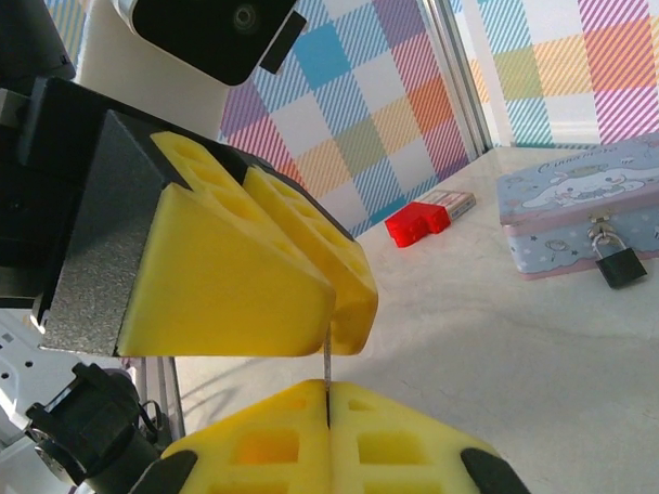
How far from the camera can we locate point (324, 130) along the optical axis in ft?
2.510

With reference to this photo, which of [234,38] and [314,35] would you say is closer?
[234,38]

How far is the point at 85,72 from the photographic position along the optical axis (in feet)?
0.407

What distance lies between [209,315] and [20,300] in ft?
0.239

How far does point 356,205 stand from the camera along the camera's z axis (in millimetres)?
824

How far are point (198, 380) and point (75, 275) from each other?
53.6cm

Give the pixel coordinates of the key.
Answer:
[327, 374]

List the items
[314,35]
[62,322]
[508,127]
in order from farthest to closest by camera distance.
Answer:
[508,127], [314,35], [62,322]

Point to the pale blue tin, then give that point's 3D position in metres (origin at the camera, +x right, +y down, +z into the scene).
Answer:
(582, 200), at (0.247, -0.045, 0.417)

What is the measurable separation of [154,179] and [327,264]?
0.148 ft

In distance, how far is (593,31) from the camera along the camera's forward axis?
0.593 metres

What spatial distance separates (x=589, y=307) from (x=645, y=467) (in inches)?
6.21

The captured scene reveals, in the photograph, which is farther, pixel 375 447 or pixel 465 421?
pixel 465 421

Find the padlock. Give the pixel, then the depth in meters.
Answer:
[619,265], 0.401 meters

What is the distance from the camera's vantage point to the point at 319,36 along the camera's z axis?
28.47 inches

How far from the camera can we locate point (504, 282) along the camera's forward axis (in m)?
0.482

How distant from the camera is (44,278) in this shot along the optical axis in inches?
4.69

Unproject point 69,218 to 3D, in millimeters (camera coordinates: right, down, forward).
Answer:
(-73, -8, 117)

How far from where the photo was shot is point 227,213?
83 mm

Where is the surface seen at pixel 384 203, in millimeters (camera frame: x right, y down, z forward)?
(108, -87, 848)
